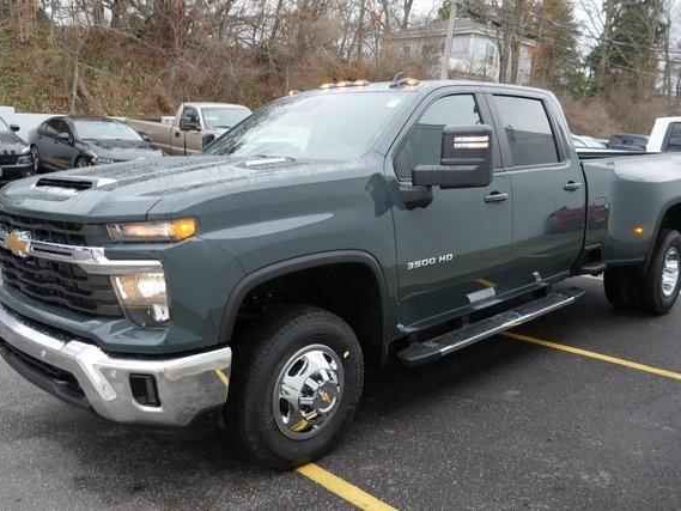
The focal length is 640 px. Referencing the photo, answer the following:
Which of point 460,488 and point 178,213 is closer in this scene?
point 178,213

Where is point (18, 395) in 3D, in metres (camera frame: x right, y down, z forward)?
(-2.01, 0.88, 4.01)

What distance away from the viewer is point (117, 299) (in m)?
2.72

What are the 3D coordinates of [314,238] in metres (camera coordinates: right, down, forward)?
(-0.13, -0.08, 3.06)

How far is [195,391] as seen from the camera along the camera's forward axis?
8.87 ft

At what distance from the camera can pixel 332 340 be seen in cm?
322

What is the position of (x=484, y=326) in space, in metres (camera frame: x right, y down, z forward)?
(0.95, 0.47, 4.24)

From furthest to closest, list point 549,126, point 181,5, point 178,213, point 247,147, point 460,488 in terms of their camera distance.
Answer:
point 181,5 → point 549,126 → point 247,147 → point 460,488 → point 178,213

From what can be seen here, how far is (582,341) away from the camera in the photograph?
17.8 feet

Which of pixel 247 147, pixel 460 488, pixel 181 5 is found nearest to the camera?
pixel 460 488

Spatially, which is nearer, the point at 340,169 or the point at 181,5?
the point at 340,169

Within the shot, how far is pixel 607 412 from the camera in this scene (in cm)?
401

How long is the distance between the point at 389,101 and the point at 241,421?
6.89 feet

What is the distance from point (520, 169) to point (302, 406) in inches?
92.4

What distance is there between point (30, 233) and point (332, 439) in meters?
1.79

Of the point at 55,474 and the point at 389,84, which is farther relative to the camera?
the point at 389,84

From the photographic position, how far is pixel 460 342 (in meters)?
3.88

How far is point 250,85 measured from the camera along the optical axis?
26.4 metres

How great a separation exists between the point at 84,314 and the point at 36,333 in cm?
31

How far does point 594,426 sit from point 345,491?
1656 mm

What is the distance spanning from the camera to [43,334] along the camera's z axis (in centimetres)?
295

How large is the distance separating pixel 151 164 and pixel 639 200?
13.4 feet

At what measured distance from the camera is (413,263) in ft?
11.6
